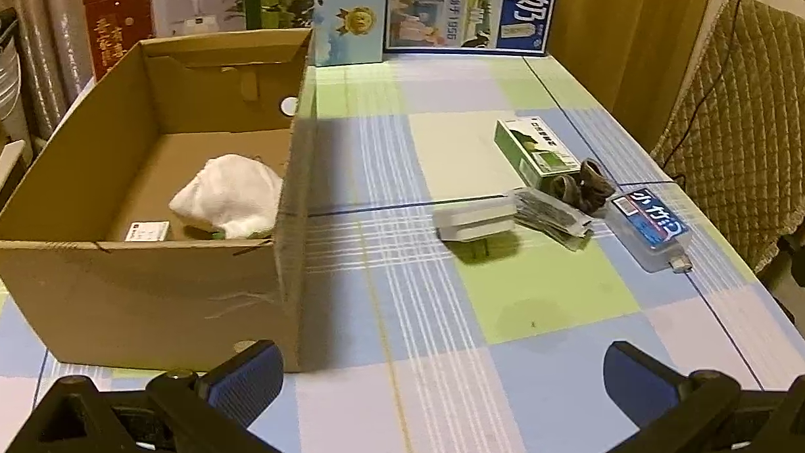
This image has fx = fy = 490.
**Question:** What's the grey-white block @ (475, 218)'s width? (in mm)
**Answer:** 33mm

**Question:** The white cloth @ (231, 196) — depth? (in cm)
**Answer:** 40.3cm

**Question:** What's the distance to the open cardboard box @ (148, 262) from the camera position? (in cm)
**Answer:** 23.9cm

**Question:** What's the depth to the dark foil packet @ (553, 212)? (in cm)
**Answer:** 46.5cm

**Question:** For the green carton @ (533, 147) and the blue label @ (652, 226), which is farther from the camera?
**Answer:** The green carton

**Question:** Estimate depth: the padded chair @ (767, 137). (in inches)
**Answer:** 31.5in

